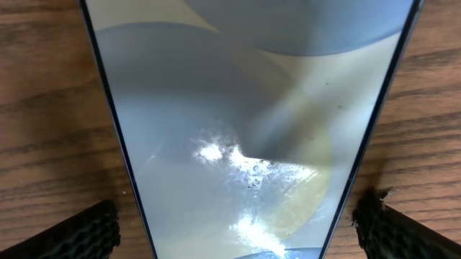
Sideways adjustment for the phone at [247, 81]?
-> right 0.6 cm
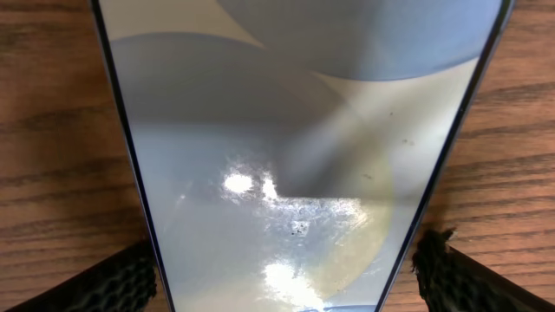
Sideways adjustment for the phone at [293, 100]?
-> right 0.4 cm
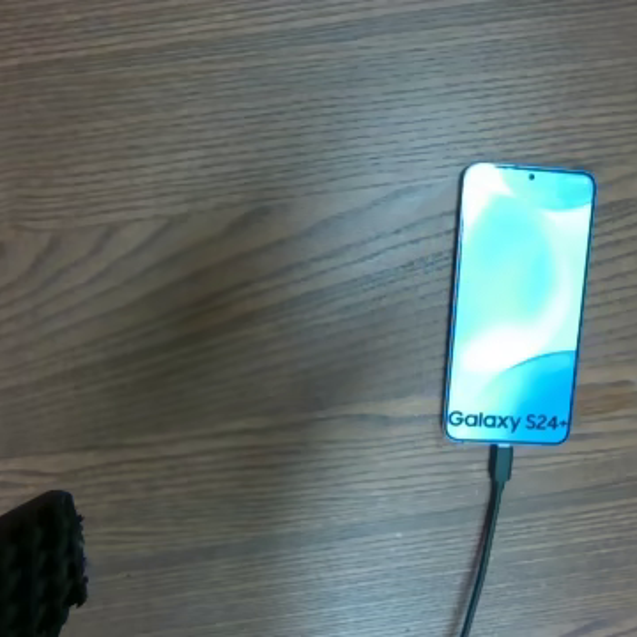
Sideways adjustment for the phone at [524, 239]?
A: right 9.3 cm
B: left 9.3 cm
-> A
